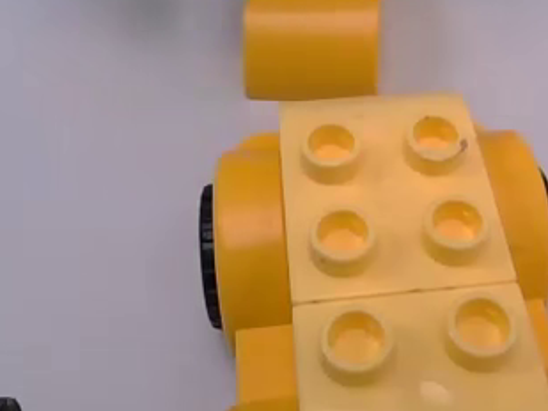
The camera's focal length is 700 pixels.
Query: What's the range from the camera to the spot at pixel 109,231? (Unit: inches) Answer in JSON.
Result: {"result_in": 6.0}
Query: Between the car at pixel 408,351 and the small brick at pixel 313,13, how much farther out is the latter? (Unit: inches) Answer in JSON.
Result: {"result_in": 2.7}
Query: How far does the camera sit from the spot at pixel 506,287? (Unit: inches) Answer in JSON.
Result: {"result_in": 3.7}
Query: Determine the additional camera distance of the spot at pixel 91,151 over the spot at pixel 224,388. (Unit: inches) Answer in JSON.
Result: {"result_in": 1.4}
